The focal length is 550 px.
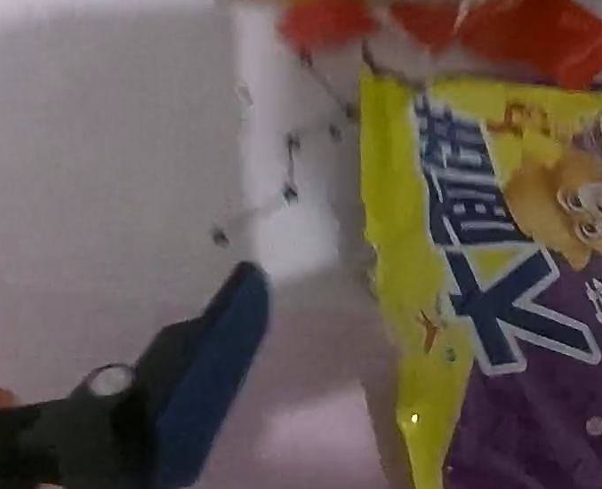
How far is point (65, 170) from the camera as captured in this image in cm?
15.6

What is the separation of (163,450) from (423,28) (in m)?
0.17

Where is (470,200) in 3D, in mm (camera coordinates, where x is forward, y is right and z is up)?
(164, 52, 13)

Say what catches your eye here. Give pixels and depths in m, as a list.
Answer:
- flat yellow-and-purple plastic noodle packet (563, 317): 0.151 m
- pale pink table (3, 113): 0.155 m

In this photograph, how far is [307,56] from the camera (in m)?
0.19

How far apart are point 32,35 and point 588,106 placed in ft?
0.70

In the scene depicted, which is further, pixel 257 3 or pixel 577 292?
pixel 257 3

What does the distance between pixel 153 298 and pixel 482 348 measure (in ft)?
0.30

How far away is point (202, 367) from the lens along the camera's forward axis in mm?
93

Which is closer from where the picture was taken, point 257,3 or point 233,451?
point 233,451

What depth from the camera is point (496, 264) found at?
15.7 centimetres

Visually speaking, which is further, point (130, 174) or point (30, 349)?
point (130, 174)

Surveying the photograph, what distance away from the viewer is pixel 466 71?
0.660ft

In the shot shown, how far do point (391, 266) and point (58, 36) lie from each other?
135mm

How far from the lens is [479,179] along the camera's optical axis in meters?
0.17

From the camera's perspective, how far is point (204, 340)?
9.5 cm

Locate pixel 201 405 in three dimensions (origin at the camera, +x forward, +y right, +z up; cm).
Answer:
(9.1, -1.8, -2.8)

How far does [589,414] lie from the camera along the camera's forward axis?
140 millimetres
